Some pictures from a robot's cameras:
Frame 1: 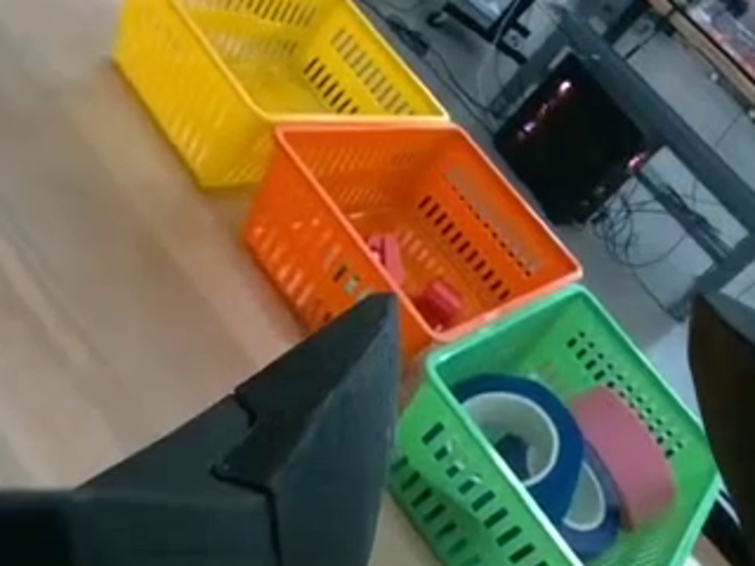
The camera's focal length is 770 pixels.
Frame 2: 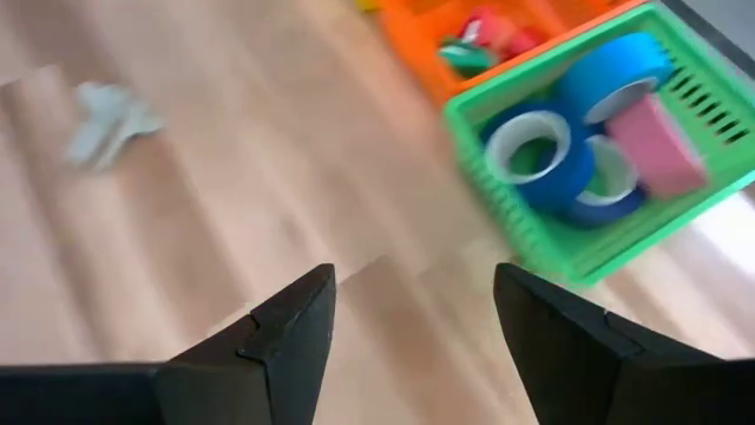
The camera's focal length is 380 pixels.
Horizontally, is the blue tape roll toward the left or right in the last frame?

Right

